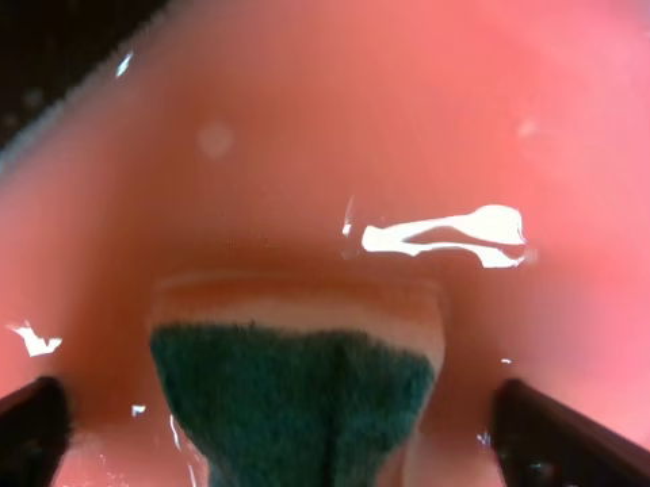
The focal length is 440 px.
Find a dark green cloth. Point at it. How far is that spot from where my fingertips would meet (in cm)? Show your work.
Where the fingertips would meet: at (276, 400), depth ≈ 9.5 cm
Dark green cloth: at (297, 405), depth ≈ 7.5 cm
Ahead = object depth - fingertip depth = 7.5 - 9.5 = -2.0 cm
Right of the fingertips ≈ 0.4 cm
Down from the fingertips ≈ -0.6 cm
Straight-line distance = √(ahead² + right² + down²) = √((-2.0)² + 0.4² + (-0.6)²) = 2.1 cm
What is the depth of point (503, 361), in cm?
9.4
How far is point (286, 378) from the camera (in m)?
0.07
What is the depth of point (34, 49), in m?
0.07
